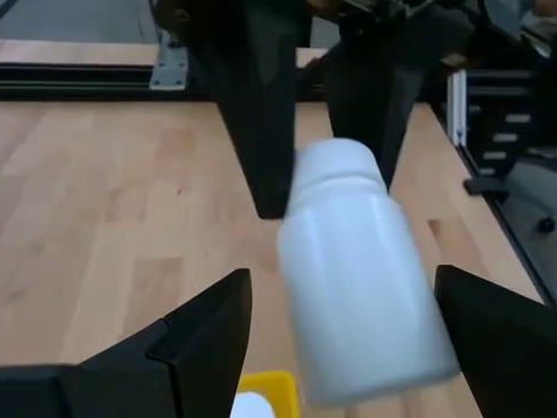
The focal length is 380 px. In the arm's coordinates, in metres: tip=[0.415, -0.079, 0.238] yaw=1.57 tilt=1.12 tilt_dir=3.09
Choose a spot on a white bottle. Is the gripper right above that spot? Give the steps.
White bottle: at (374, 344)
Going straight down, the gripper lands at: (340, 278)
Gap right in the image ≈ 0.004 m
Gap up in the image ≈ -0.026 m
Image right, in the arm's axes = (cos(yaw), sin(yaw)) = (cos(1.57), sin(1.57)) = (0.001, 1.000)
Image up, in the arm's axes = (-sin(yaw), cos(yaw)) = (-1.000, 0.001)
Move = gap right * image right + gap up * image up = 0.004 * (0.001, 1.000) + (-0.026) * (-1.000, 0.001) = (0.026, 0.004) m
New position = tip + move = (0.415, -0.079) + (0.026, 0.004) = (0.441, -0.075) m
Length of the move = sqrt(0.026^2 + 0.004^2) = 0.026 m
Lined up (within 0.02 m)? 0.026 >= 0.02, so no
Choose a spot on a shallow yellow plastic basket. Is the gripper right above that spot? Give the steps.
Shallow yellow plastic basket: at (270, 383)
Going straight down, the gripper lands at: (340, 278)
Gap right in the image ≈ -0.016 m
Gap up in the image ≈ 0.035 m, after correcting for the viewing angle (in raw pixels, the point is below the landing spot)
Image right, in the arm's axes = (cos(yaw), sin(yaw)) = (cos(1.57), sin(1.57)) = (0.001, 1.000)
Image up, in the arm's axes = (-sin(yaw), cos(yaw)) = (-1.000, 0.001)
Move = gap right * image right + gap up * image up = -0.016 * (0.001, 1.000) + 0.035 * (-1.000, 0.001) = (-0.035, -0.016) m
New position = tip + move = (0.415, -0.079) + (-0.035, -0.016) = (0.380, -0.095) m
Length of the move = sqrt((-0.035)^2 + (-0.016)^2) = 0.038 m
Lined up (within 0.02 m)? 0.038 >= 0.02, so no
